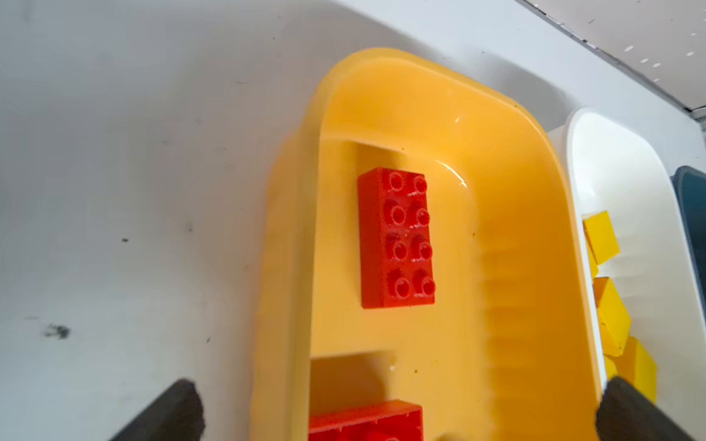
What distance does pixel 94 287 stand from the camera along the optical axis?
0.156 m

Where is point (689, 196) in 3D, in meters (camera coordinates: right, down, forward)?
(0.357, -0.023, 0.400)

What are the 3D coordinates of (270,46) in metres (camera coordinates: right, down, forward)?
(-0.042, -0.083, 0.205)

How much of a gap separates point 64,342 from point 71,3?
11.7cm

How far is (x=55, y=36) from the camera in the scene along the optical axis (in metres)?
0.159

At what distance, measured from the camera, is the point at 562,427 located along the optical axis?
0.194 m

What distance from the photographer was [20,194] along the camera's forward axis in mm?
149

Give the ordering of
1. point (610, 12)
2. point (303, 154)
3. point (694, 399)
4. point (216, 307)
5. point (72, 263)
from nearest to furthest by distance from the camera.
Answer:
1. point (303, 154)
2. point (72, 263)
3. point (216, 307)
4. point (694, 399)
5. point (610, 12)

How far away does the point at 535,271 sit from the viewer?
21.5cm

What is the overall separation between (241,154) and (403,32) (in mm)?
141

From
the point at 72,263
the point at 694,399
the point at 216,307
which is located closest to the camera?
the point at 72,263

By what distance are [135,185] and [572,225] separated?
0.645ft

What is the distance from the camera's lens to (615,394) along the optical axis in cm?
8.8

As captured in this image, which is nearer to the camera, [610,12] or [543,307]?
[543,307]

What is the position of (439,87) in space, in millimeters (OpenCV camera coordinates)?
(44, -62, 195)

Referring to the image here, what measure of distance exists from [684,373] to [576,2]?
0.349m

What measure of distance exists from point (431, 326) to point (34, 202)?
7.02 inches

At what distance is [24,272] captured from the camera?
14.8 cm

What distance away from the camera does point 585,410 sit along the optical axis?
0.607 ft

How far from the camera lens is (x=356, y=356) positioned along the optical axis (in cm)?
20.4

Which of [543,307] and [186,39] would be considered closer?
[186,39]

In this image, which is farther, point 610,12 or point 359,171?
point 610,12

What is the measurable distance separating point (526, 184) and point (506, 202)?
17mm
